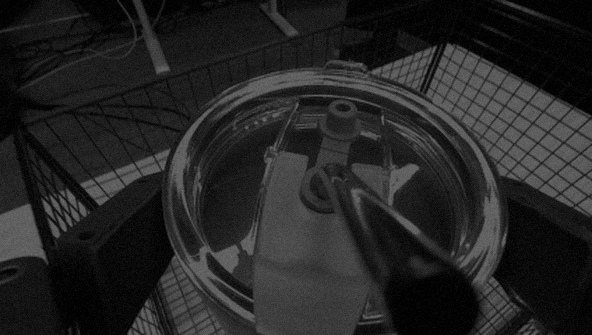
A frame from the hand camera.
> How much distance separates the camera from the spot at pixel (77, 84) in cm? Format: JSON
{"estimate_cm": 148.7}
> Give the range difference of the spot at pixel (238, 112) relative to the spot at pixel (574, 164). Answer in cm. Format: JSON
{"estimate_cm": -25.3}
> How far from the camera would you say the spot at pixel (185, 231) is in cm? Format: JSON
{"estimate_cm": 7.3}
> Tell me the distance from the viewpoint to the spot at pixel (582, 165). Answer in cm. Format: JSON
{"estimate_cm": 35.8}
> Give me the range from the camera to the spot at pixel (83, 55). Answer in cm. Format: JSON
{"estimate_cm": 165.8}
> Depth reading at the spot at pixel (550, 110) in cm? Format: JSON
{"estimate_cm": 41.2}
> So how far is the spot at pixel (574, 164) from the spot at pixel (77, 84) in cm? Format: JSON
{"estimate_cm": 185.5}
